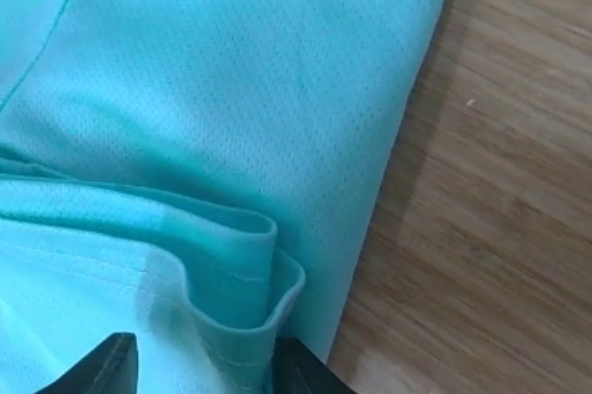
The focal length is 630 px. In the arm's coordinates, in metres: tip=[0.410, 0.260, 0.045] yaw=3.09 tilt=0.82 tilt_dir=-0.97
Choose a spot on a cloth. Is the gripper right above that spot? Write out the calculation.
Cloth: at (108, 110)
Where the gripper would land: (201, 347)
Offset right in the image ≈ -0.028 m
Offset up in the image ≈ 0.055 m
Image right, in the arm's axes = (cos(yaw), sin(yaw)) = (cos(3.09), sin(3.09)) = (-0.999, 0.052)
Image up, in the arm's axes = (-sin(yaw), cos(yaw)) = (-0.052, -0.999)
Move = offset right × image right + offset up × image up = -0.028 × (-0.999, 0.052) + 0.055 × (-0.052, -0.999) = (0.025, -0.056) m
Target = tip + move = (0.410, 0.260) + (0.025, -0.056) = (0.435, 0.204) m
Distance to move = √(0.025² + (-0.056)²) = 0.061 m
Lined up (within 0.02 m)? 0.061 ≥ 0.02, so no
